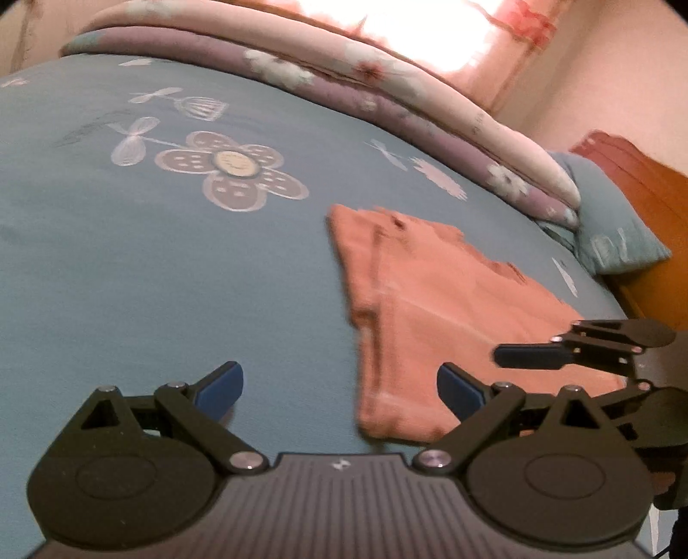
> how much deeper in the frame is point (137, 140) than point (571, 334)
About 111mm further away.
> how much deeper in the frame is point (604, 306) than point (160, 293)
About 519mm further away.
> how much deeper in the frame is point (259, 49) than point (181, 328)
About 450mm further away.
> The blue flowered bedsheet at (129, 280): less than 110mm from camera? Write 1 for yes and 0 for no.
0
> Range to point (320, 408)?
About 187mm.
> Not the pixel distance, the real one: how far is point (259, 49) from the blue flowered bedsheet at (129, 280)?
The distance is about 757mm.
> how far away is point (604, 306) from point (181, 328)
Roughly 1019mm in a straight line.
